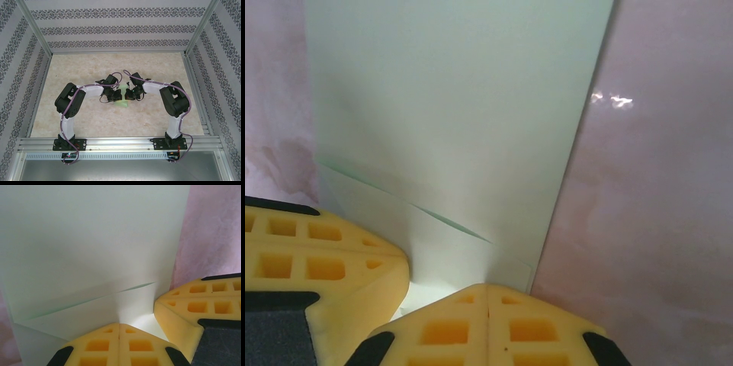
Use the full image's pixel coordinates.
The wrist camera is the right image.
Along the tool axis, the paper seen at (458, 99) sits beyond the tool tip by 1 centimeter.
